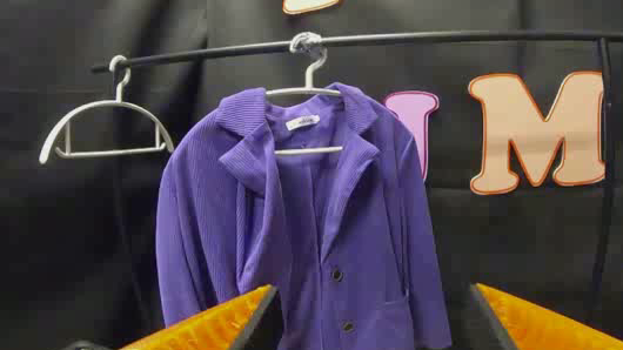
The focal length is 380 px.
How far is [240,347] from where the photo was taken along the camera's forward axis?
0.11m

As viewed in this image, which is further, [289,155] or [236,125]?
[289,155]

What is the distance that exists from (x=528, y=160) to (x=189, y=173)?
0.66 m

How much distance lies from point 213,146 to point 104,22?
510 mm

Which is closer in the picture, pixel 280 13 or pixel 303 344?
pixel 303 344

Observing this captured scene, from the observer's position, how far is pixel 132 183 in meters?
0.80

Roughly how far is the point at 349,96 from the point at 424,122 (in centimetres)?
31.4

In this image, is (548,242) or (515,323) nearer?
(515,323)

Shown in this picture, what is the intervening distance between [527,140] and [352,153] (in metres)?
0.45

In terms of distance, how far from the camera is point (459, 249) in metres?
0.78

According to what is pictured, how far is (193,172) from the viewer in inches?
17.44

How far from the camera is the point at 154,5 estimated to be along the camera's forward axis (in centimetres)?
78.8

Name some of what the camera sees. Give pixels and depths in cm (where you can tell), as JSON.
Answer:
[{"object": "empty white hanger", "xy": [105, 128]}, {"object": "purple jacket", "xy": [306, 230], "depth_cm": 56.7}, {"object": "black rail", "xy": [446, 36], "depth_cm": 45.2}]

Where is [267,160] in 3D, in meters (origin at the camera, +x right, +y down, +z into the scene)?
(-0.054, -0.019, 0.455)

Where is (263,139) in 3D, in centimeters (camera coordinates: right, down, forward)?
(-6.0, -4.9, 46.2)

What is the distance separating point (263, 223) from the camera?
1.462 feet

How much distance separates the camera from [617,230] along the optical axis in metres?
0.66

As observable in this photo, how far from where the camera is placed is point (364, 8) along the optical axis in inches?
31.35
